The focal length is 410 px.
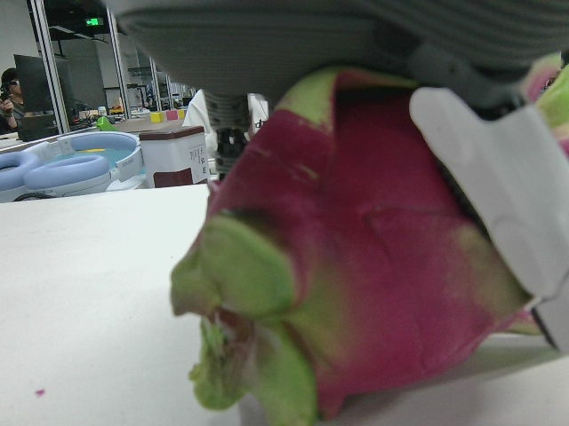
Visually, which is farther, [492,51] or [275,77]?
[275,77]

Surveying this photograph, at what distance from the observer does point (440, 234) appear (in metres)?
0.109

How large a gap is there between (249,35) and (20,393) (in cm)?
21.7

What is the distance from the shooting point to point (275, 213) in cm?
10.3

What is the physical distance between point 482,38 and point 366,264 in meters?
0.058

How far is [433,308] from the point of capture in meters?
0.111

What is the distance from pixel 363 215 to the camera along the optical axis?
0.106 meters

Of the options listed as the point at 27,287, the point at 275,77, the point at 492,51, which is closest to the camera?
the point at 492,51

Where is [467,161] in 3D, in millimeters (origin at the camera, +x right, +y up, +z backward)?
(36, 10, -81)

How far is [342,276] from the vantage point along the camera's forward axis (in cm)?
10.7

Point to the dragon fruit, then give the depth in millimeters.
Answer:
(373, 258), 106 millimeters

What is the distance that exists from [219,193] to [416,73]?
0.167 feet

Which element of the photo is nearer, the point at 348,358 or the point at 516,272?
the point at 516,272

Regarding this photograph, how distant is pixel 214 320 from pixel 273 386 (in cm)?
2.7

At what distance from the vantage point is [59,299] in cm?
31.4

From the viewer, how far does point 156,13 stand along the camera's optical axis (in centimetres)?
8.3

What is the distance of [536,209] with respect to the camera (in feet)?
0.252

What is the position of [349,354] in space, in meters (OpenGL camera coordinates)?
(0.017, -0.039, -0.113)
